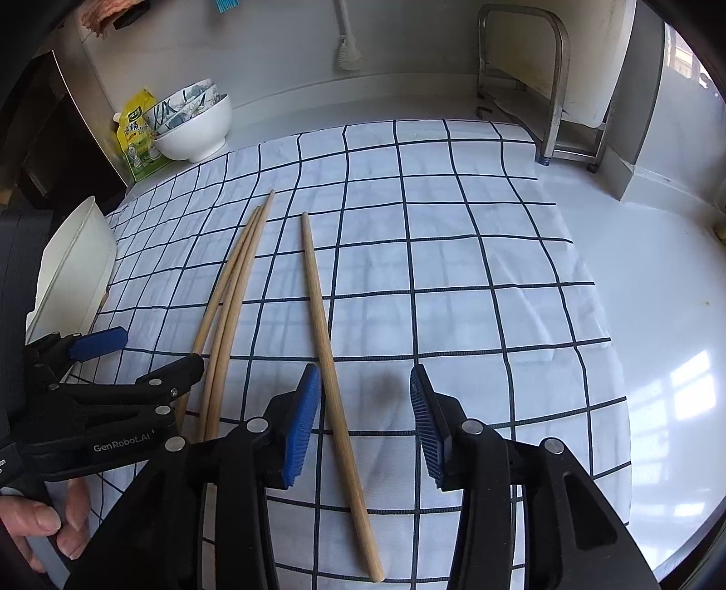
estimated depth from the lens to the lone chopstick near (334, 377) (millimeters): 138
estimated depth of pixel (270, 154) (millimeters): 242
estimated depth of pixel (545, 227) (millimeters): 165
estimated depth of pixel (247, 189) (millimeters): 243
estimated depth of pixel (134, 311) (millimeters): 190
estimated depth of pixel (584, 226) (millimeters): 165
